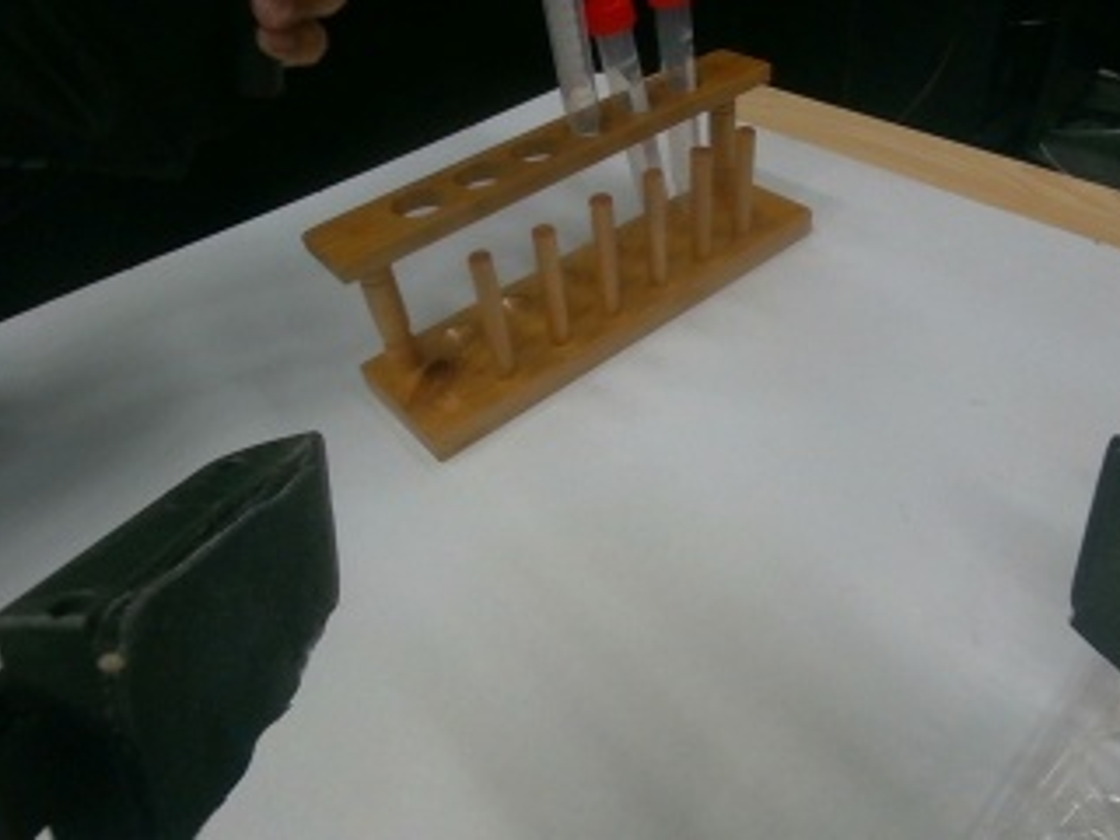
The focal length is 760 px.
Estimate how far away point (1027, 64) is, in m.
1.522
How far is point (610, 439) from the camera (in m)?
0.321
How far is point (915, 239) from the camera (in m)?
0.406
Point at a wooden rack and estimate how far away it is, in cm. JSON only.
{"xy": [460, 376], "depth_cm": 33.5}
